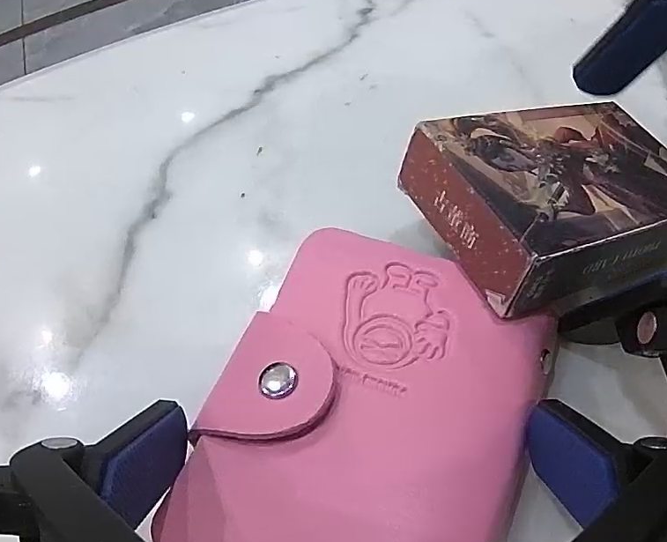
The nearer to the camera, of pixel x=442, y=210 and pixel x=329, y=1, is pixel x=442, y=210.
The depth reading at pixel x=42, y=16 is 107.9 cm.
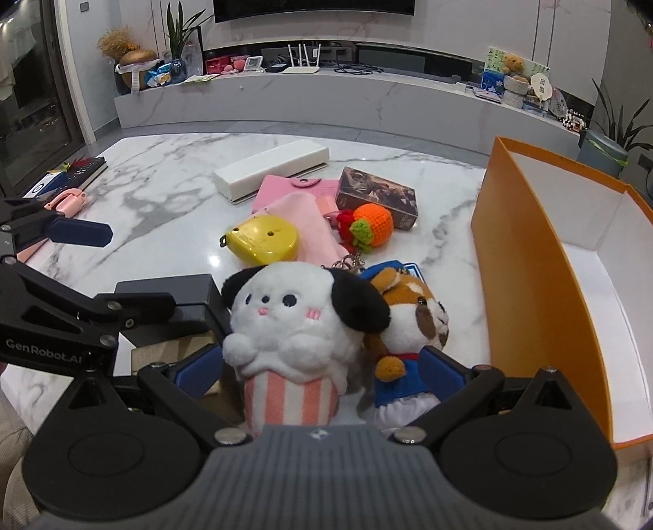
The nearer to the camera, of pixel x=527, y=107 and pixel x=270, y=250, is pixel x=270, y=250.
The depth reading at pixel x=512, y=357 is 18.5 cm.
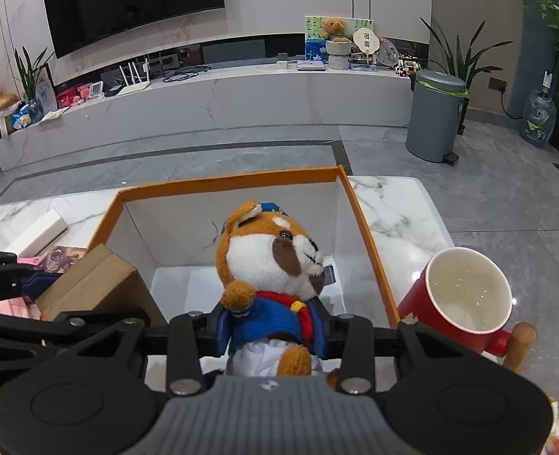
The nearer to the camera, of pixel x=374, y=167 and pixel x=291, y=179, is pixel x=291, y=179.
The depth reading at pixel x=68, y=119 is 163.5 cm.
